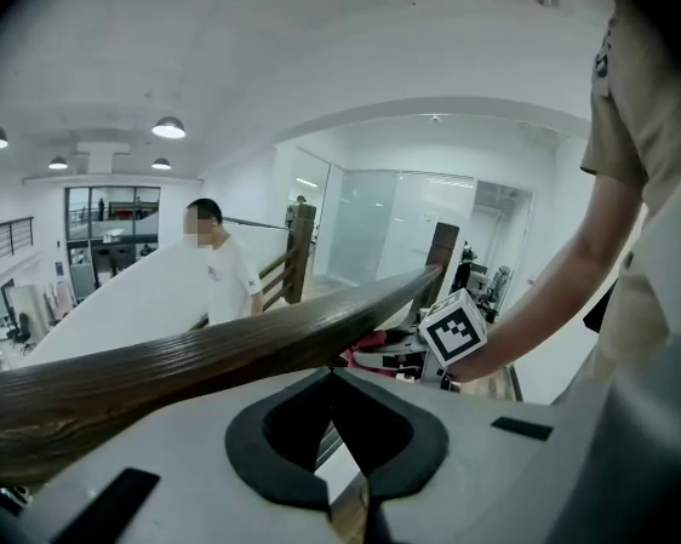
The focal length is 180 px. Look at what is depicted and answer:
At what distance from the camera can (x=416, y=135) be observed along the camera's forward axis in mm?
2798

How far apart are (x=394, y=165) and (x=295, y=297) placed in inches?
117.17

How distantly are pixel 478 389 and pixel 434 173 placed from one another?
10.426 feet

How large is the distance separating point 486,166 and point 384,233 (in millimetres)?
2088

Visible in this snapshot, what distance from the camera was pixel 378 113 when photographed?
52.58 inches

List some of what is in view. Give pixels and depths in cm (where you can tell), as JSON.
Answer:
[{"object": "cloth", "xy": [367, 339], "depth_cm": 29.6}, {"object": "handrail", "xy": [219, 351]}]

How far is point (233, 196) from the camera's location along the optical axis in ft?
11.518

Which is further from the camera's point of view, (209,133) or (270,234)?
(209,133)

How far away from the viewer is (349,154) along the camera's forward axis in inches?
143.75

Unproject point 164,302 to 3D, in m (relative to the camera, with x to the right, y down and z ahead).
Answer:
(-1.420, 0.233, 1.107)

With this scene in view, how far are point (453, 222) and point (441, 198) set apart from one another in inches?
18.01

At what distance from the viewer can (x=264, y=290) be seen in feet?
6.064

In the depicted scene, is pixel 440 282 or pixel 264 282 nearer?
pixel 440 282

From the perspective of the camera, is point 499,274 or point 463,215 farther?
point 499,274

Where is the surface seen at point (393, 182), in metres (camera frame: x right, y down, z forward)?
(0.998, -1.689, 3.225)

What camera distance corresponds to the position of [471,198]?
248.6cm

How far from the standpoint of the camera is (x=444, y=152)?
260.5cm

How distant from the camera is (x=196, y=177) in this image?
16.395 feet
